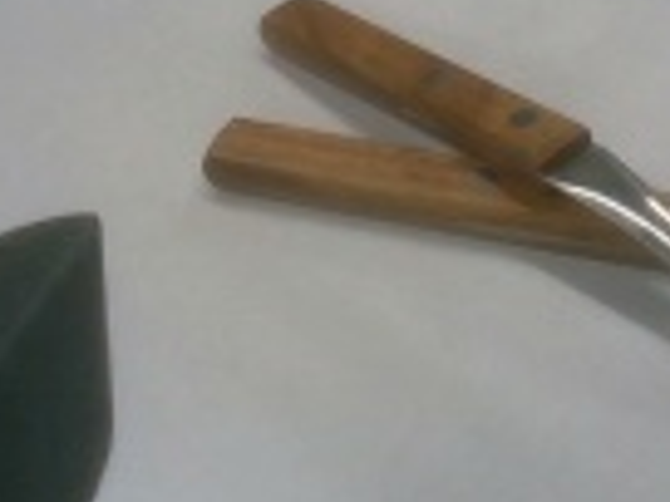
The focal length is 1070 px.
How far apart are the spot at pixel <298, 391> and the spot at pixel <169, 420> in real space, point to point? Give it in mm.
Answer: Roughly 23 millimetres
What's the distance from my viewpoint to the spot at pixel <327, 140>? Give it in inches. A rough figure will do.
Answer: Roughly 9 inches
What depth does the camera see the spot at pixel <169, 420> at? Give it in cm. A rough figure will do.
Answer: Roughly 19 centimetres
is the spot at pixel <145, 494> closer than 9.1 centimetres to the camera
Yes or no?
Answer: No
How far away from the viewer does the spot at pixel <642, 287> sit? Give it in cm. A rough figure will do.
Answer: Roughly 19 centimetres
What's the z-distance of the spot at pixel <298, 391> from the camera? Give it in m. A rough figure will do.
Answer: Roughly 0.19 metres
